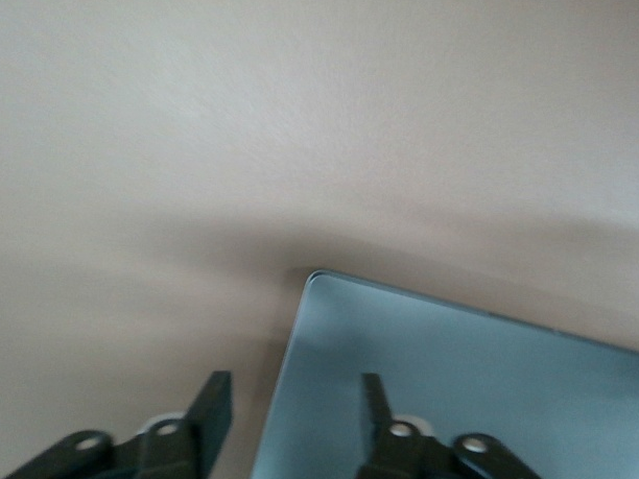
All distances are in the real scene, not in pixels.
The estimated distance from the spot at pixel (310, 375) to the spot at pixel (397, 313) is 7cm.
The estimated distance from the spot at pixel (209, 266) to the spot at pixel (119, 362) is 8cm.
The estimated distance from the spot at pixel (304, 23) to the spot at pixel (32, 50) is 15cm.
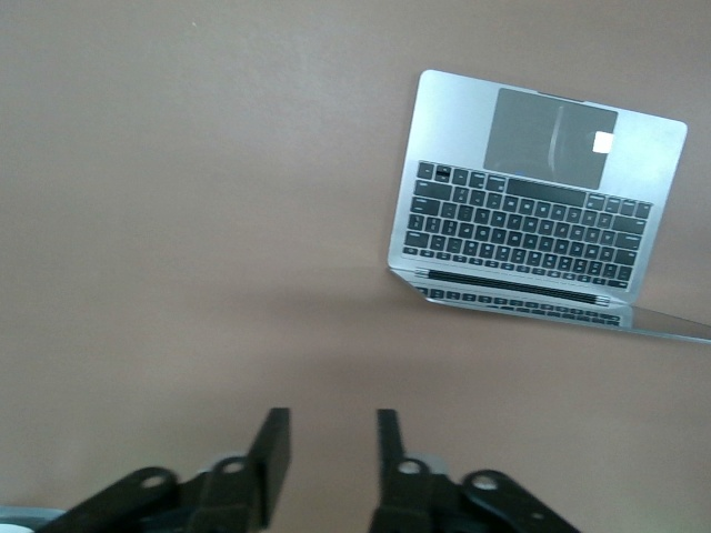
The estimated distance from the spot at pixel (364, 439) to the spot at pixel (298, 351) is 14cm.
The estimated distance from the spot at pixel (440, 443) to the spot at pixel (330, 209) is 32cm.
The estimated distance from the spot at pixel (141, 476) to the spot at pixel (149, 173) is 40cm.
